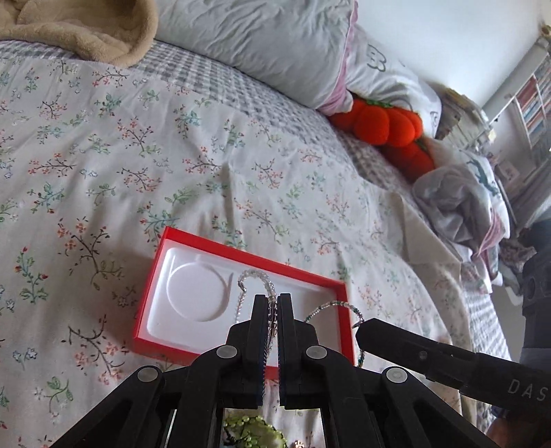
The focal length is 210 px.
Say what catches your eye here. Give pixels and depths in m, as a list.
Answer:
- white floral-print sheet [144, 148]: 0.310 m

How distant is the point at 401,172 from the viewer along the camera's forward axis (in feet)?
2.596

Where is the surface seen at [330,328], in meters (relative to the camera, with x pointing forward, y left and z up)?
(0.223, -0.051, -0.091)

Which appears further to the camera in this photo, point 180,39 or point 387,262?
point 180,39

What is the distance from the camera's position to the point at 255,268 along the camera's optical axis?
0.728ft

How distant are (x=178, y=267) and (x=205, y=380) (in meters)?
0.138

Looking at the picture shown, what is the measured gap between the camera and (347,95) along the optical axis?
69.2 centimetres

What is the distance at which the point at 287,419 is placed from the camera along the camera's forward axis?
7.24 inches

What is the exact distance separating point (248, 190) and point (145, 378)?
0.319 metres

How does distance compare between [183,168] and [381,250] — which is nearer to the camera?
[183,168]

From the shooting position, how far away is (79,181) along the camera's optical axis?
0.207 metres

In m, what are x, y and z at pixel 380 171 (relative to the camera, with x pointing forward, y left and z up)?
(0.676, -0.303, 0.177)

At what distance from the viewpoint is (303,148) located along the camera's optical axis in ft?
1.510

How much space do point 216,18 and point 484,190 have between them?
883mm

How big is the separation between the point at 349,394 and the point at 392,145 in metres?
0.873

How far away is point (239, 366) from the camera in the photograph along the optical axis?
7.5 centimetres

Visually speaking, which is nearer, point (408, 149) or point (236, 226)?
point (236, 226)

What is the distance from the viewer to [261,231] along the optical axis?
0.311 m
